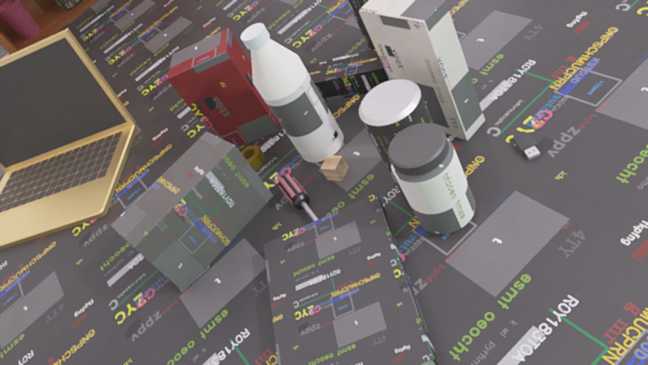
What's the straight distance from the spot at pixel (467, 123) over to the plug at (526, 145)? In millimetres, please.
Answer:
Approx. 71 millimetres.
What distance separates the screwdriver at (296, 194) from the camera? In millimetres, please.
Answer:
Approx. 706 millimetres.
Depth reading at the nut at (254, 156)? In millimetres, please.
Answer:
Approx. 801 millimetres.
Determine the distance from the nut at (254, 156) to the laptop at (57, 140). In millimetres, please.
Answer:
Approx. 470 millimetres.
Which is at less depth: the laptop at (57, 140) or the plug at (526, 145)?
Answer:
The plug.
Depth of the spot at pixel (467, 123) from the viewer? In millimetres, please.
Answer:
Approx. 661 millimetres.
